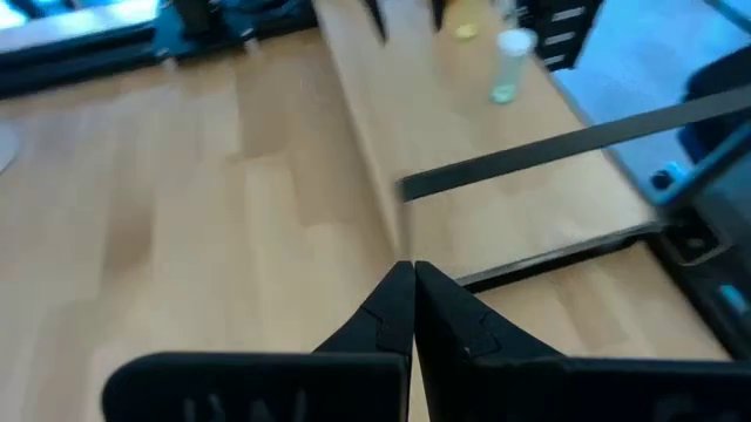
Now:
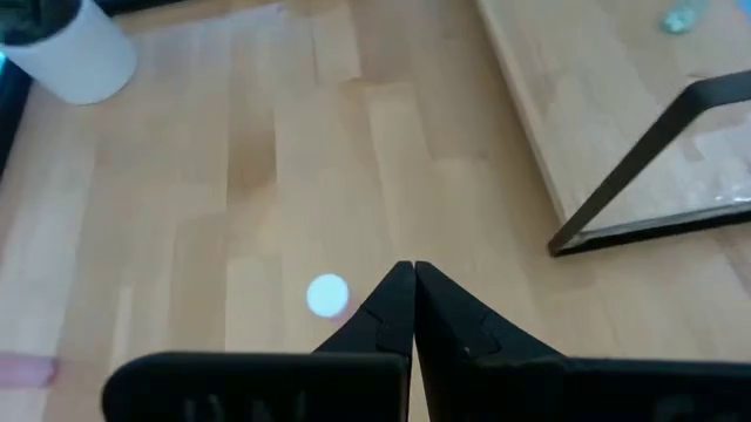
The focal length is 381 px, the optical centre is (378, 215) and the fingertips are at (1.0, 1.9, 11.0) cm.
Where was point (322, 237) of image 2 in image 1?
[191, 313]
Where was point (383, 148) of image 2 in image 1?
[257, 218]
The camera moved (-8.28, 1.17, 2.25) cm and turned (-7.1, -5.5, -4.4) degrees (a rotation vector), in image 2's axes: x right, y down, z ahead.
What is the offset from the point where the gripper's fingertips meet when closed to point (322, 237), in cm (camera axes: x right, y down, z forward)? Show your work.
In image 1: (191, 313)
Lens distortion: small
With the camera's turn undone = (191, 313) rotated by (7.1, 5.5, 4.4) degrees = (233, 249)
Disparity in x = 233 − 322 = -89 px
Pixels from centre = 233 − 378 = -145 px
Depth = (focal length × move right − pixels from centre × move ahead) ÷ disparity = (381 × (-8.28) − (-145) × 2.25) ÷ (-89) = (-3154.68 − (-326.25)) ÷ (-89) = -2828.43 ÷ (-89) = 31.8 cm
Right of the camera = (x − centre x) × depth ÷ focal length = (322 − 378) × 31.8 ÷ 381 = -4.7 cm
Down from the camera = (y − centre y) × depth ÷ focal length = (237 − 215) × 31.8 ÷ 381 = 1.8 cm
From the fingertips = (right, down, depth) − fingertips = (-4.7, 1.8, 31.8) − (1.0, 1.9, 11.0) = (-5.7, -0.1, 20.8) cm
Would closing now pinch that exact spot? no
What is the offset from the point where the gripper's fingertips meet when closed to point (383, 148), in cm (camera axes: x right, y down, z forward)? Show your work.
In image 1: (257, 218)
Lens distortion: small
With the camera's turn undone = (257, 218) rotated by (7.1, 5.5, 4.4) degrees = (297, 163)
Disparity in x = 297 − 383 = -86 px
Pixels from centre = 297 − 378 = -81 px
Depth = (focal length × move right − pixels from centre × move ahead) ÷ disparity = (381 × (-8.28) − (-81) × 2.25) ÷ (-86) = (-3154.68 − (-182.25)) ÷ (-86) = -2972.43 ÷ (-86) = 34.6 cm
Right of the camera = (x − centre x) × depth ÷ focal length = (383 − 378) × 34.6 ÷ 381 = 0.5 cm
Down from the camera = (y − centre y) × depth ÷ focal length = (148 − 215) × 34.6 ÷ 381 = -6.1 cm
From the fingertips = (right, down, depth) − fingertips = (0.5, -6.1, 34.6) − (1.0, 1.9, 11.0) = (-0.5, -8.0, 23.6) cm
Would closing now pinch that exact spot? no
